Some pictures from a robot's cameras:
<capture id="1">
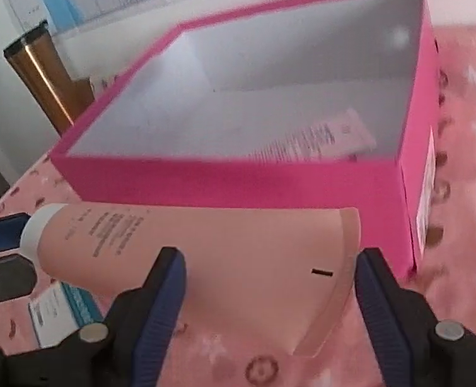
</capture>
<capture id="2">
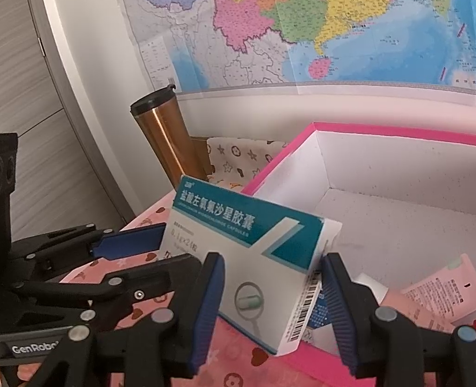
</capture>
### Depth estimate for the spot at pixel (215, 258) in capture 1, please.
about 12.5 cm

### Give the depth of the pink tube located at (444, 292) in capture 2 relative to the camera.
about 16.7 cm

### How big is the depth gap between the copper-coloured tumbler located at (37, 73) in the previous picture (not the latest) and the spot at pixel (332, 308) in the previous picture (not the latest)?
about 41.1 cm

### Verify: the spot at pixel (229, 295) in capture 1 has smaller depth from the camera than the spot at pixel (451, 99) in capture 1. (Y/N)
Y

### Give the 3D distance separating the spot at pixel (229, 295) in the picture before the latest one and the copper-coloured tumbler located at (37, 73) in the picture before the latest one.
about 55.1 cm

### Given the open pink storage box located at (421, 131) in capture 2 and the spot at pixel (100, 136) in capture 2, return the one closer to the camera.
the open pink storage box located at (421, 131) in capture 2

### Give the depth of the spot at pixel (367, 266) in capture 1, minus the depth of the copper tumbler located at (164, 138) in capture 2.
-36.5 cm

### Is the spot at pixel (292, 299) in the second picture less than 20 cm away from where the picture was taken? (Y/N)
Y

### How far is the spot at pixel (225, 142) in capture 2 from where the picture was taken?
about 53.0 cm

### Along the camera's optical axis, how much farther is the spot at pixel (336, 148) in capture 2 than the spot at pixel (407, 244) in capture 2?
about 7.2 cm

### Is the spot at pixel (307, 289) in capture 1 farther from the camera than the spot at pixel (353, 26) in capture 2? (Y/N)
N

